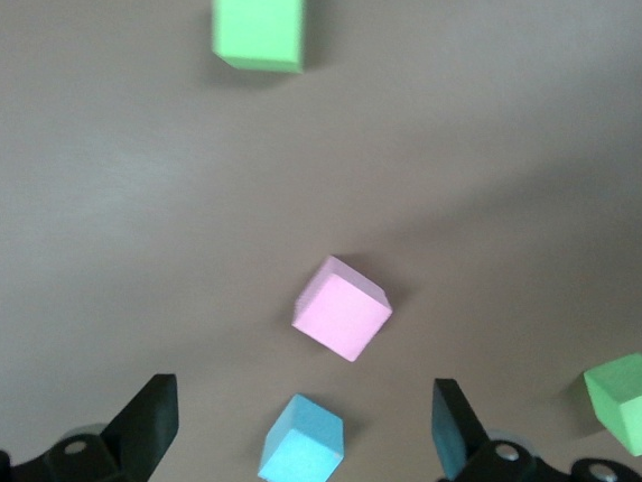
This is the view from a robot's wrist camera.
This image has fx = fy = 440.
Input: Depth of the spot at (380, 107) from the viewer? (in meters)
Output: 0.395 meters
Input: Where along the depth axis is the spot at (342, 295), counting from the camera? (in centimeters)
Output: 37.4 centimeters
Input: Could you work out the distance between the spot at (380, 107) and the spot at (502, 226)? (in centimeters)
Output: 16.5 centimeters
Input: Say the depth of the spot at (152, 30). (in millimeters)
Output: 384 millimeters
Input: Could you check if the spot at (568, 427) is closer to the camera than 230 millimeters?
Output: No
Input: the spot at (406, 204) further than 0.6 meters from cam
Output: No
